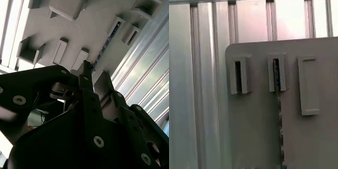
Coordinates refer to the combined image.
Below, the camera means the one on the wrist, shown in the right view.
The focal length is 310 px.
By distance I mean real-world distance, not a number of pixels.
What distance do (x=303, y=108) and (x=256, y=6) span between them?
115 millimetres

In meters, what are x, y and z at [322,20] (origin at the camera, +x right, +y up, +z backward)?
(0.071, 0.066, -0.305)

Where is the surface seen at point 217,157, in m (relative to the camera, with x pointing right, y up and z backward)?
(-0.035, -0.074, -0.325)

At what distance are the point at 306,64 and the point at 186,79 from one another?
12.4 centimetres

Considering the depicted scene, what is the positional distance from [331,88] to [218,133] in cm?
12.3

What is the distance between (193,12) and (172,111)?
10.4 cm

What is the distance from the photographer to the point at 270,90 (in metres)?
0.285

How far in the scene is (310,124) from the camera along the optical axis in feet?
0.997

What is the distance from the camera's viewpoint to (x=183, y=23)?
0.323 metres

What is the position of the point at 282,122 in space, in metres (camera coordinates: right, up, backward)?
(0.029, -0.038, -0.307)

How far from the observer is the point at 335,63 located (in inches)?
11.70

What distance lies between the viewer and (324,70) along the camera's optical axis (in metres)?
0.299

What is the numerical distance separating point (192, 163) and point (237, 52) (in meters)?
0.121

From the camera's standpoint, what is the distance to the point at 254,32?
31.4 cm

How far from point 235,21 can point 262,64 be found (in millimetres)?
54

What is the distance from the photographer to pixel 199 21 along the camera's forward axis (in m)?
0.322

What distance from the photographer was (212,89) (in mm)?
322

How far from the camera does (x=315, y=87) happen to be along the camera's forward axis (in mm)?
295
